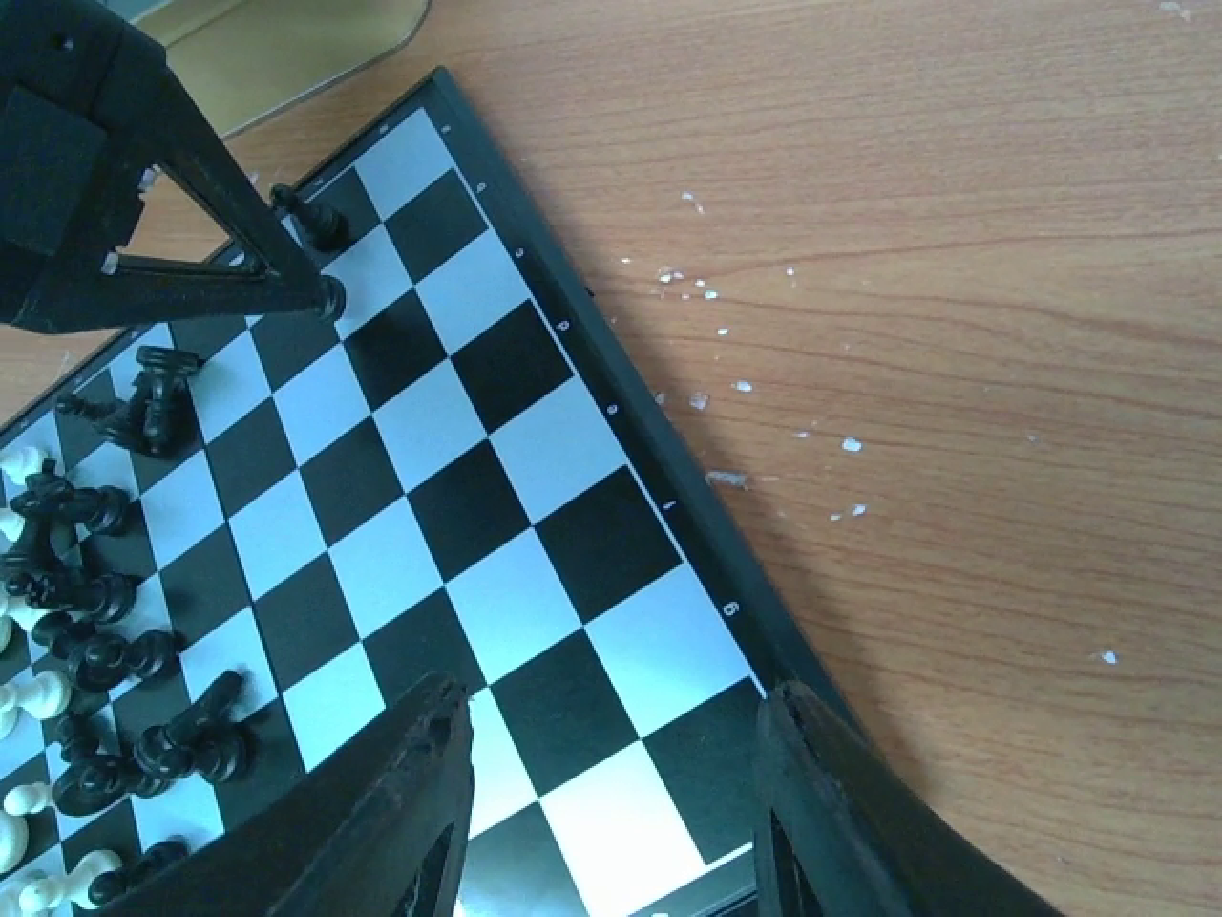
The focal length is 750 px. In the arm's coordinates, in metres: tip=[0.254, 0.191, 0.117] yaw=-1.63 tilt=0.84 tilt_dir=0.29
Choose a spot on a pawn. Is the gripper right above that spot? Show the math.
Pawn: at (104, 860)
Where the gripper would land: (757, 695)
Gap right in the image ≈ -0.199 m
Gap up in the image ≈ -0.050 m
Image right, in the arm's axes = (cos(yaw), sin(yaw)) = (cos(-1.63), sin(-1.63)) = (-0.059, -0.998)
Image up, in the arm's axes = (-sin(yaw), cos(yaw)) = (0.998, -0.059)
Move = gap right * image right + gap up * image up = -0.199 * (-0.059, -0.998) + (-0.050) * (0.998, -0.059) = (-0.038, 0.202) m
New position = tip + move = (0.254, 0.191) + (-0.038, 0.202) = (0.216, 0.393) m
Length of the move = sqrt((-0.038)^2 + 0.202^2) = 0.206 m
Lined up (within 0.02 m)? 0.206 >= 0.02, so no
